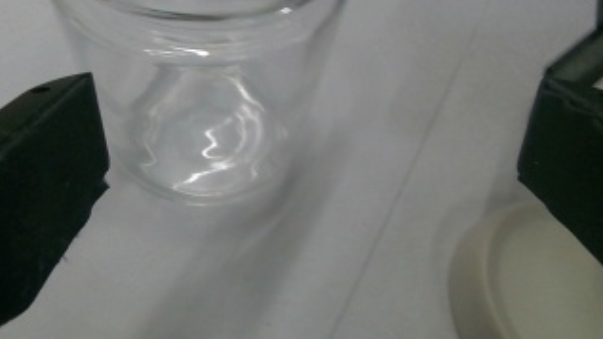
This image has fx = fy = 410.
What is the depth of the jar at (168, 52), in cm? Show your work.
True size ≈ 13.0 cm
Edges: (75, 52), (326, 52)
Size in pixels = 326 − 75 = 251 px
Distance from the camera = focal length × true size / size in pixels = 410 × 13.0 / 251 = 21.2 cm
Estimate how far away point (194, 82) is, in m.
0.204
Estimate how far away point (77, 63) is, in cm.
19.9
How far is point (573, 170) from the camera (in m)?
0.071
